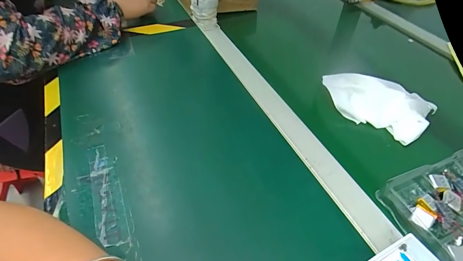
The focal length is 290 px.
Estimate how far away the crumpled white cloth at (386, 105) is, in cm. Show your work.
Opposite edges: (322, 78), (428, 126)
Actual size ≈ 18.2 cm
Size in the image = √((428 - 322)² + (126 - 78)²) = 116 px
Depth = focal length · actual size / size in the image = 290 · 18.2 / 116 = 45.5 cm
